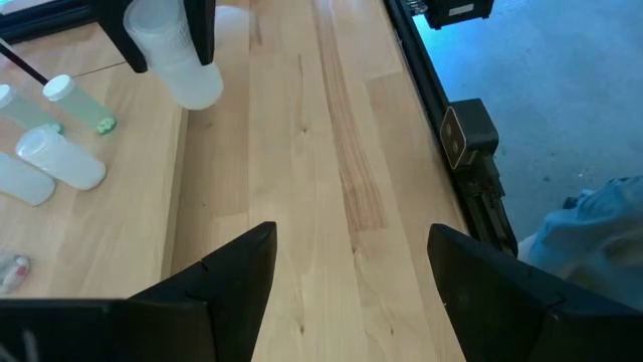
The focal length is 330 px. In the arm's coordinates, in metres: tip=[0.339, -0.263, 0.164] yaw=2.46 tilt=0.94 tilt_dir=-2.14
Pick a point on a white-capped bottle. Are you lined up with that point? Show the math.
White-capped bottle: pixel (18, 110)
Going straight down, the gripper lands at: (374, 327)
Error right in the image ≈ -0.336 m
Error up in the image ≈ 0.198 m
Image right, in the arm's axes = (cos(yaw), sin(yaw)) = (cos(2.46), sin(2.46)) = (-0.777, 0.630)
Image up, in the arm's axes = (-sin(yaw), cos(yaw)) = (-0.630, -0.777)
Move = error right * image right + error up * image up = -0.336 * (-0.777, 0.630) + 0.198 * (-0.630, -0.777) = (0.136, -0.366) m
Goal = tip + move = (0.339, -0.263) + (0.136, -0.366) = (0.475, -0.629) m
Distance to move = sqrt(0.136^2 + (-0.366)^2) = 0.390 m
Lined up (within 0.02 m)? 0.390 >= 0.02, so no
